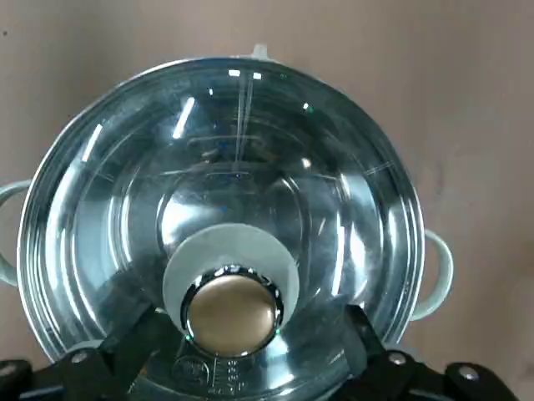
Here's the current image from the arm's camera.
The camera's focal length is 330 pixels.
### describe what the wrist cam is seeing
A round pot with a clear, shiny glass lid sits on a plain brownish surface, with pale handles at its sides. The lid has a round knob with a gold-coloured top and a silver rim. Two black gripper fingers reach in from the bottom edge.

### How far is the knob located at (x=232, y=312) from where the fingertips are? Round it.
0.03 meters

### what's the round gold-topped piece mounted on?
It's mounted on the clear glass lid.

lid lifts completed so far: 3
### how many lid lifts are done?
3 lid lifts are done so far.

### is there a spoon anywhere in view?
No, no spoon in view.

